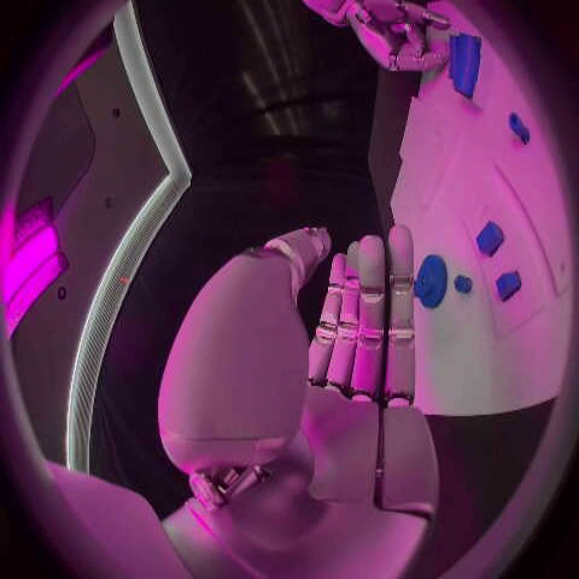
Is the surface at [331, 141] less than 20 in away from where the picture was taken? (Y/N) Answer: N
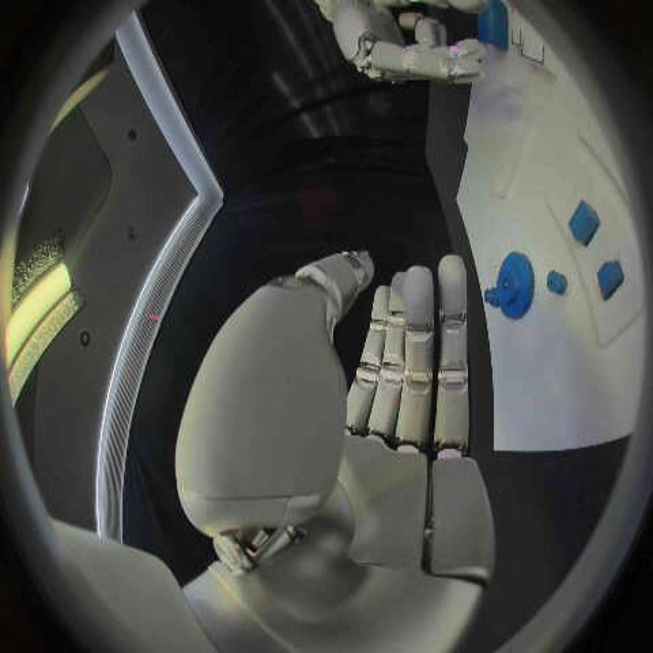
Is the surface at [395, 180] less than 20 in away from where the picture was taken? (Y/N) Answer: N
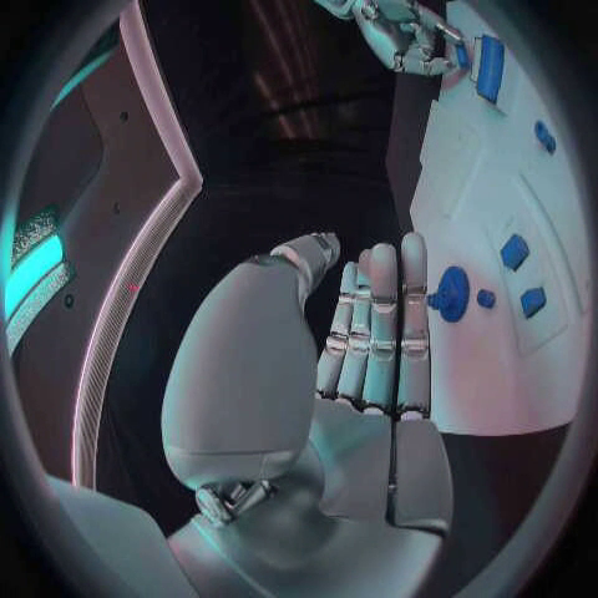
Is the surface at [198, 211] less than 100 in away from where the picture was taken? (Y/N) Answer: Y
